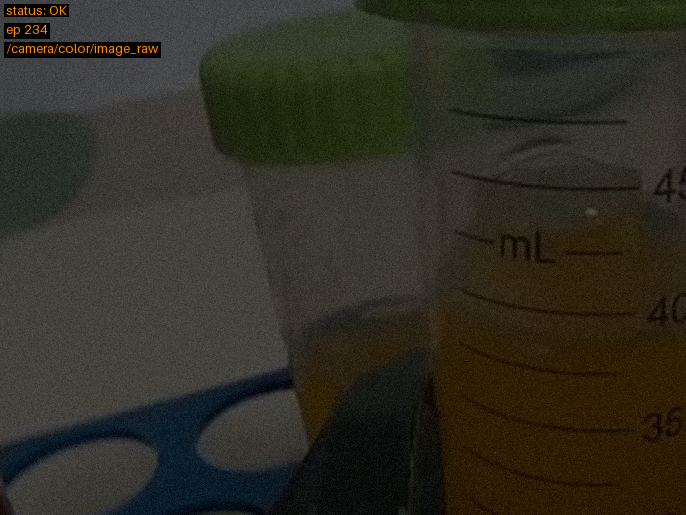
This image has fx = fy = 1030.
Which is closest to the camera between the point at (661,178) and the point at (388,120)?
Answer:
point at (661,178)
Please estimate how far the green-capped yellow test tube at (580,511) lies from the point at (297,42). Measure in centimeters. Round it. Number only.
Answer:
8
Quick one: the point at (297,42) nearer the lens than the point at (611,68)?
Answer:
No.
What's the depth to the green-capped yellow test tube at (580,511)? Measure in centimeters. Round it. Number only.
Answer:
8
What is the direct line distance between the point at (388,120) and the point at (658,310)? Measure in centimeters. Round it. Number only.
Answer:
6
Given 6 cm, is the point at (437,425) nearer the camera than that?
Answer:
No.
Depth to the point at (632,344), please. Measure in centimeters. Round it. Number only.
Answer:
7
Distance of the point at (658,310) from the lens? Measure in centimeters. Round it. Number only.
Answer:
7
